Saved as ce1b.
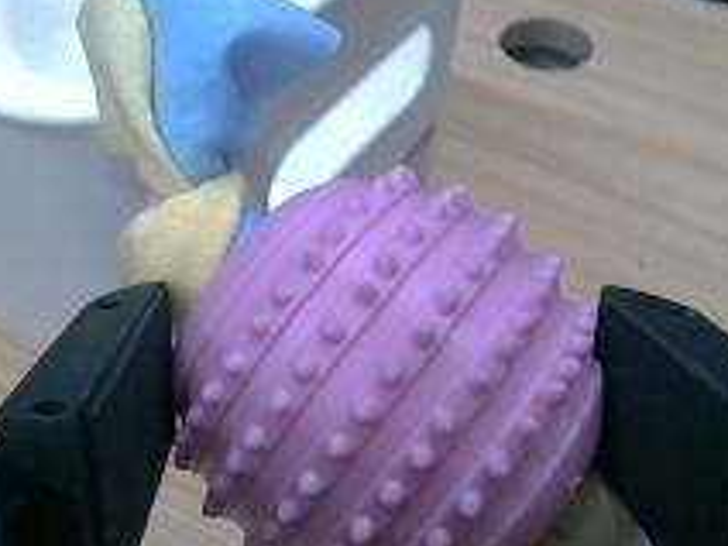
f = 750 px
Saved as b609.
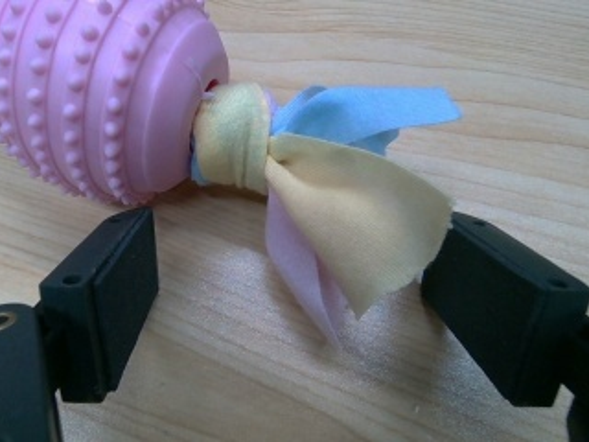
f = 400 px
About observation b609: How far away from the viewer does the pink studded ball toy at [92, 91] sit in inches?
around 2.8 inches
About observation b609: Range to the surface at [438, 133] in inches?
around 5.2 inches
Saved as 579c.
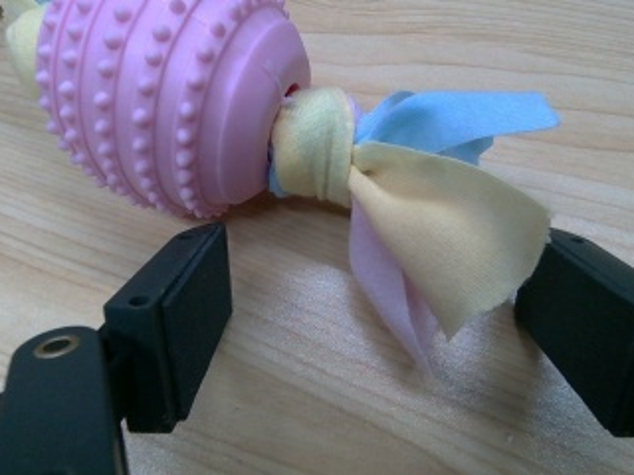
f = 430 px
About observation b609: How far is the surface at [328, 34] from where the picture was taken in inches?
around 6.0 inches
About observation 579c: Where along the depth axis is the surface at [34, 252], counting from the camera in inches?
around 4.5 inches
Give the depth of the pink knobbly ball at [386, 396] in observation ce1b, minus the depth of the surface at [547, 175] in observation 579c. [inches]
-1.9 inches
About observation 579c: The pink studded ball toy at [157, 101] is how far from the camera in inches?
around 3.0 inches
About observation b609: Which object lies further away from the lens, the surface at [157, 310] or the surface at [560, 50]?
the surface at [560, 50]
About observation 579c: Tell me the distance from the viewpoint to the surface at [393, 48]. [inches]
around 5.8 inches
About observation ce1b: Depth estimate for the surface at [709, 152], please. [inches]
around 14.4 inches
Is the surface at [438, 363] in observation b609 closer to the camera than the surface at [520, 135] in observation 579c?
yes
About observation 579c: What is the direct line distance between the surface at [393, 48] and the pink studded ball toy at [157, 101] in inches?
around 3.9 inches
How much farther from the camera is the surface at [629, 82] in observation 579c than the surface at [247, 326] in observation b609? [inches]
1.5 inches
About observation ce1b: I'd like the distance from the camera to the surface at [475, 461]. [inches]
around 2.8 inches
